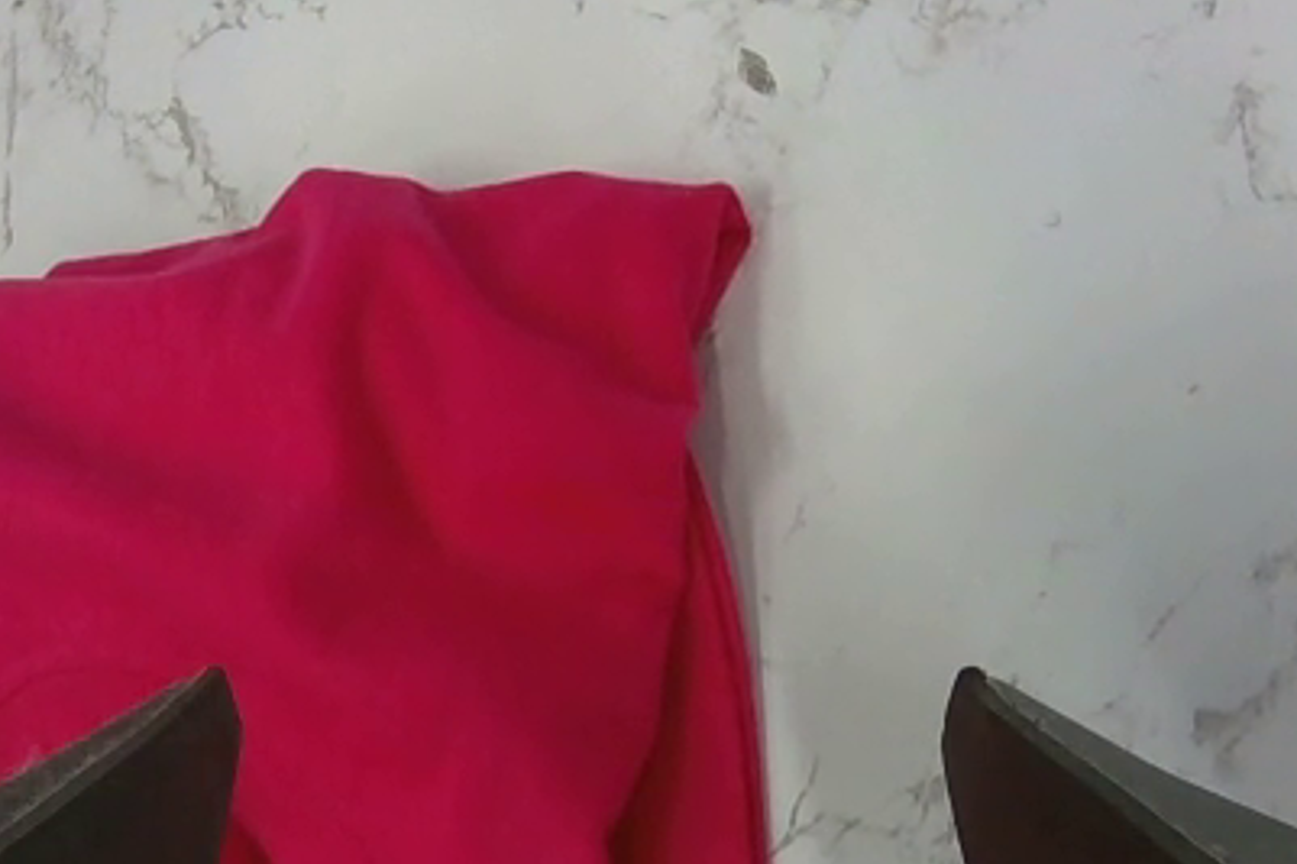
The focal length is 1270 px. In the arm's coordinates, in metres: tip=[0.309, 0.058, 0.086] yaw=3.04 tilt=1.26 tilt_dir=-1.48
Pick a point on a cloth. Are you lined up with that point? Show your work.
Cloth: pixel (354, 451)
Where the gripper would land if lowered vertically: (820, 791)
Error right in the image ≈ -0.066 m
Error up in the image ≈ 0.060 m
Image right, in the arm's axes = (cos(yaw), sin(yaw)) = (cos(3.04), sin(3.04)) = (-0.995, 0.101)
Image up, in the arm's axes = (-sin(yaw), cos(yaw)) = (-0.101, -0.995)
Move = error right * image right + error up * image up = -0.066 * (-0.995, 0.101) + 0.060 * (-0.101, -0.995) = (0.060, -0.066) m
Goal = tip + move = (0.309, 0.058) + (0.060, -0.066) = (0.369, -0.008) m
Distance to move = sqrt(0.060^2 + (-0.066)^2) = 0.089 m
Lined up (within 0.02 m)? 0.089 >= 0.02, so no
